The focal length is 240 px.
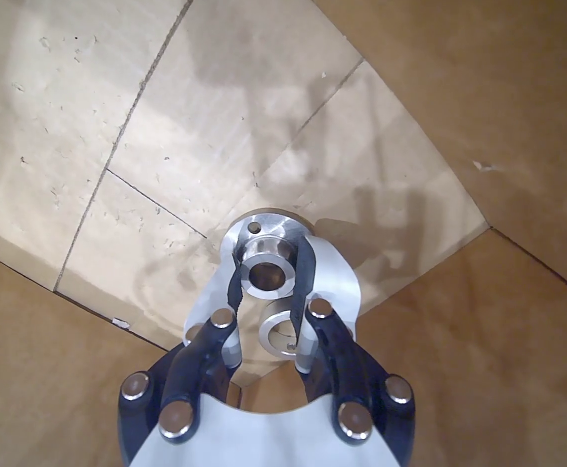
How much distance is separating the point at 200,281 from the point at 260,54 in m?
0.13

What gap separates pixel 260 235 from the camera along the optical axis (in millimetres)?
126

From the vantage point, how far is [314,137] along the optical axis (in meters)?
0.11

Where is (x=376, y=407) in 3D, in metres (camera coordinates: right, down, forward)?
(0.027, 0.051, 0.068)

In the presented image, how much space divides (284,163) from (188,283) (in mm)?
100

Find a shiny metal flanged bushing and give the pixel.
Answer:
(263, 232)

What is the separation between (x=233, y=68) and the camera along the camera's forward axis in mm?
100

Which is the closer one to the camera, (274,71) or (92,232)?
(274,71)

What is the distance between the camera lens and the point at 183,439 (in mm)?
51

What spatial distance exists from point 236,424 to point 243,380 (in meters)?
0.17

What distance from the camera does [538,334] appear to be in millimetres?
92

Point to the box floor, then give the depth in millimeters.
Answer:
[114, 131], 111 millimeters

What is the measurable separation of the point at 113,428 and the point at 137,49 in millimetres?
207

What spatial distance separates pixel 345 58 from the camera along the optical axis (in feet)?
0.32

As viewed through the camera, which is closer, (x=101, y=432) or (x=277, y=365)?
(x=101, y=432)

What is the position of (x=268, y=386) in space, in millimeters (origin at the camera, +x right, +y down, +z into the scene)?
(-13, 129, 196)

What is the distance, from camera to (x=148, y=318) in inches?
6.85

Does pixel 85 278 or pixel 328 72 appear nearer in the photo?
pixel 328 72

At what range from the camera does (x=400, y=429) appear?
0.200 ft
